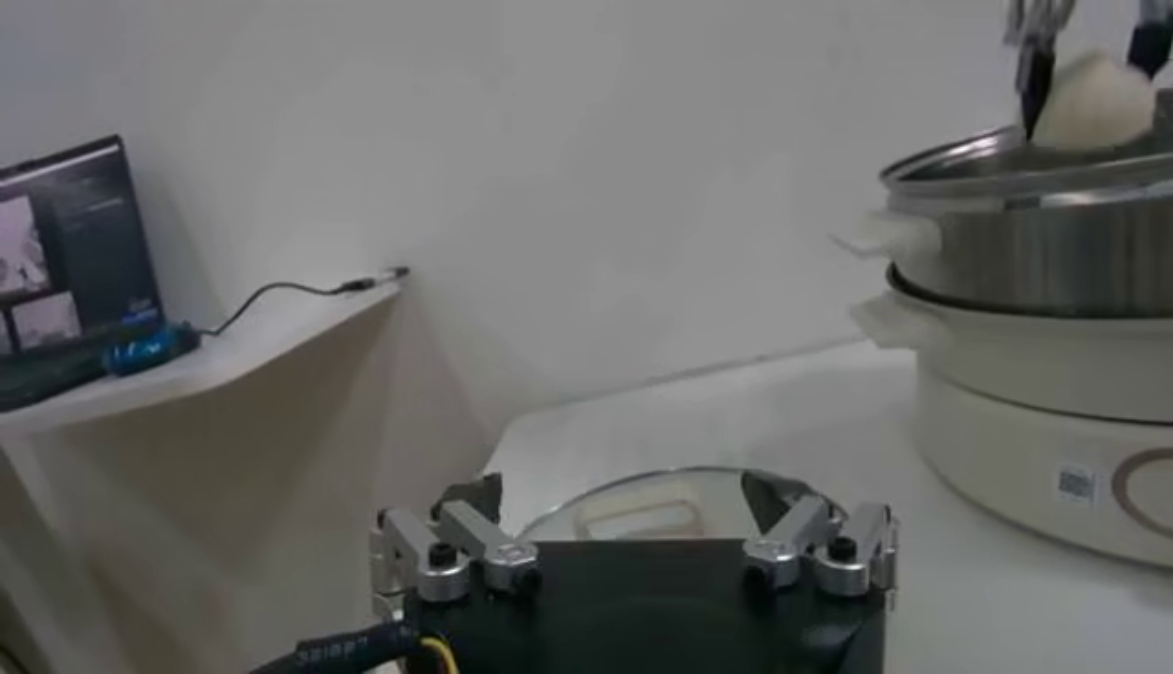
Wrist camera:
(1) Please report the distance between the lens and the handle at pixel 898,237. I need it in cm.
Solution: 35.7 cm.
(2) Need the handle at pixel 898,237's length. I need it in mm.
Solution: 63 mm.
